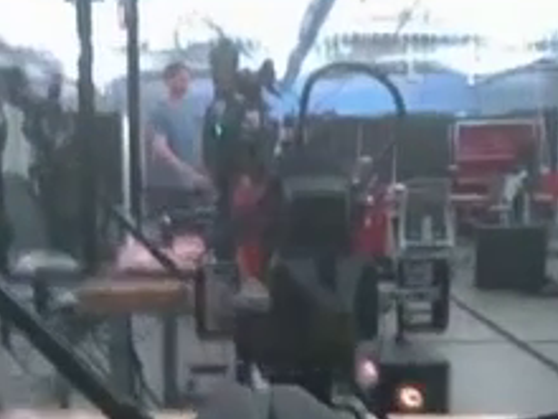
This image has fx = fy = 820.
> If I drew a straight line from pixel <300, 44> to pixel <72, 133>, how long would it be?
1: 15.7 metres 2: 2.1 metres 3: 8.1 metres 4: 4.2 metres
2
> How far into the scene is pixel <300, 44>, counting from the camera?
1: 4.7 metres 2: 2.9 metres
1
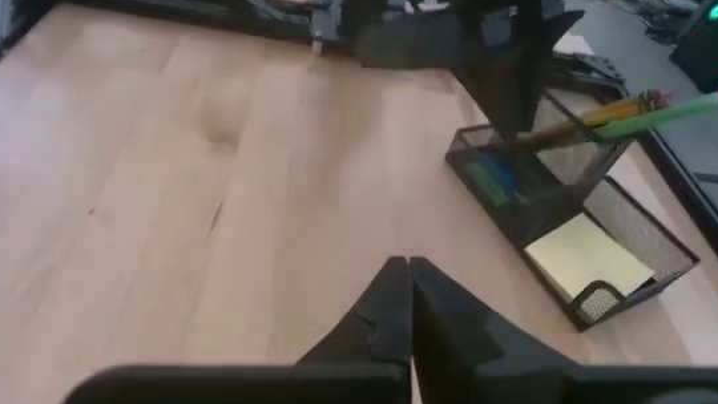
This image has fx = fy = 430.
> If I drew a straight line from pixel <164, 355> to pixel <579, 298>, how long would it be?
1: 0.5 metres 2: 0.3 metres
2
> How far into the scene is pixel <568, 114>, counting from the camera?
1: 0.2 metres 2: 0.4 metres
2
